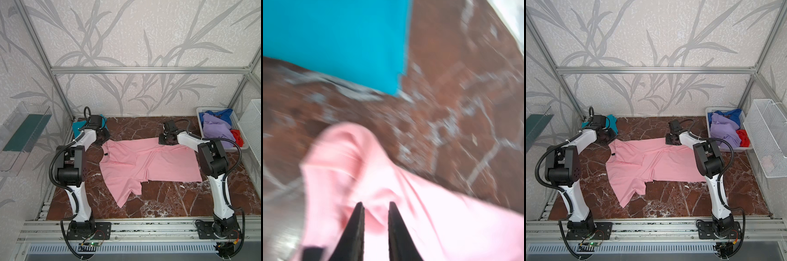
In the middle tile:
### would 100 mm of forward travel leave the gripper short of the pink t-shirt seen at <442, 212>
No.

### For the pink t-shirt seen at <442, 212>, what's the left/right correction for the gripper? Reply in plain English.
I need to move sideways to line up with the pink t-shirt seen at <442, 212>, and the move is 85 mm to the right.

